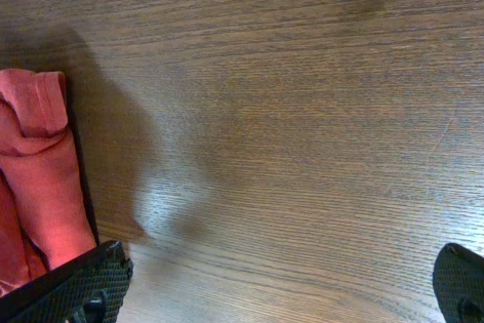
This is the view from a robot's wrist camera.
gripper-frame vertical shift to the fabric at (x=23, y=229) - Down 4.2 inches
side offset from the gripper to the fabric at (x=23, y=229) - Left 8.3 inches
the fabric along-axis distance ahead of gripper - 5.4 inches
